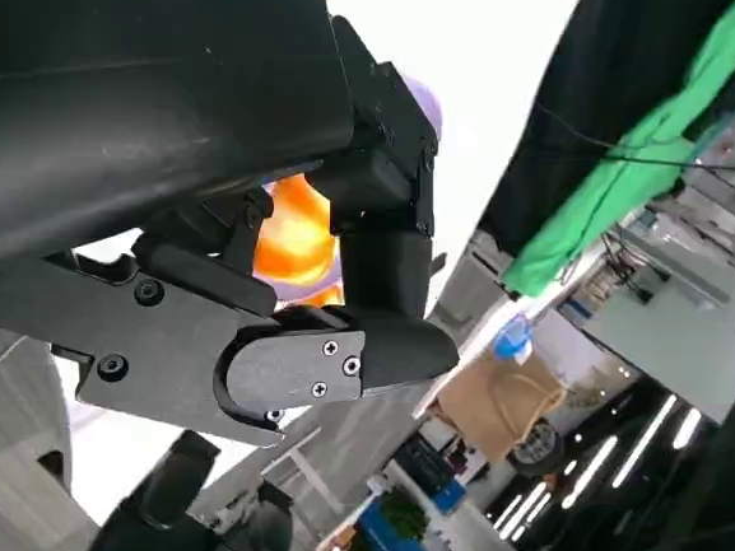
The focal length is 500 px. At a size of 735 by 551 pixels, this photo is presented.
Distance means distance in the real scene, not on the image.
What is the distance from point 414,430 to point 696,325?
3.745 meters

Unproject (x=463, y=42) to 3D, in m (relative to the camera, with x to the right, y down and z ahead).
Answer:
(0.074, -0.181, 0.388)

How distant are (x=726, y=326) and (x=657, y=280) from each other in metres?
0.196

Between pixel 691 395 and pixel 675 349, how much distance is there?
0.393ft

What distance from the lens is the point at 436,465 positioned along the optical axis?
4663 mm

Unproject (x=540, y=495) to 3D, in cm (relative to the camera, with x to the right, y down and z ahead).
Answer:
(156.1, 199.7, 449.2)

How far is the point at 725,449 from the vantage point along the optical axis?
10.660 feet

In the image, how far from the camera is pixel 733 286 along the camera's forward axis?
1.274 metres

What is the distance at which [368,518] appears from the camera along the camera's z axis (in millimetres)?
4584

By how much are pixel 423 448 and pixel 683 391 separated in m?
3.837

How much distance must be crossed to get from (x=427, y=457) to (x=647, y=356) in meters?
3.809

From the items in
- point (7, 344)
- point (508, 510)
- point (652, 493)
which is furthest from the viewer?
point (508, 510)

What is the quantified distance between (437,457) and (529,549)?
1084 mm

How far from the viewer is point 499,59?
0.451 meters

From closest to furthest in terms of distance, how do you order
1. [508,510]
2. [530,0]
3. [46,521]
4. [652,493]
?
[530,0], [46,521], [652,493], [508,510]

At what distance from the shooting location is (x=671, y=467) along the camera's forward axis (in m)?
3.831

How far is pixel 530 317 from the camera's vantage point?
1572mm

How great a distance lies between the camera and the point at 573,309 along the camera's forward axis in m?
6.101

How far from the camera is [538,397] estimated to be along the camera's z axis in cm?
134.4

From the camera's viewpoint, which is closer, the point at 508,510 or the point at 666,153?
the point at 666,153

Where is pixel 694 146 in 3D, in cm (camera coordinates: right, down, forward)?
(67.8, -26.8, 103.9)

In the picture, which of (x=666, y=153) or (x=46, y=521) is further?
(x=46, y=521)
